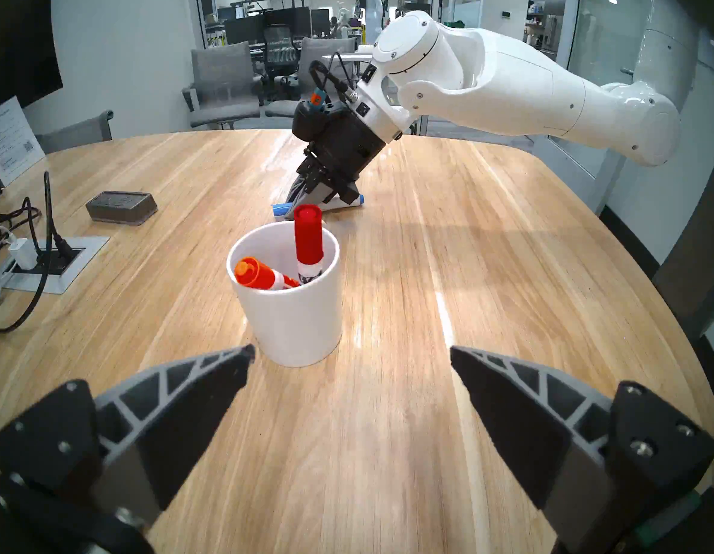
(1) How far away does the spot at pixel (446,479) sit from the point where this was shot? Report lengths in cm.
Solution: It's roughly 18.9 cm from the lens.
(2) How far away does the spot at pixel (192,160) sit from the point where this was shot? Report lengths in cm.
Solution: It's roughly 59.0 cm from the lens.
(3) How far away does the spot at pixel (317,145) sit from the point where this was shot? Report lengths in cm.
Solution: It's roughly 34.2 cm from the lens.
(4) How far away does the spot at pixel (241,49) sit from the point where this was shot? Report lengths in cm.
Solution: It's roughly 189.6 cm from the lens.
(5) How far away does the spot at pixel (159,81) sit from the point where this was shot? Report lengths in cm.
Solution: It's roughly 159.5 cm from the lens.
(6) How far away does the spot at pixel (362,342) sit from the point where this was shot? Report lengths in cm.
Solution: It's roughly 27.1 cm from the lens.
(7) If you measured straight from the spot at pixel (241,49) to the spot at pixel (192,160) with a ruler, what would you get? Report lengths in cm.
Solution: They're about 200.5 cm apart.
(8) Determine whether the spot at pixel (176,108) is positioned at a distance of less than 330 cm from the camera.
Solution: yep
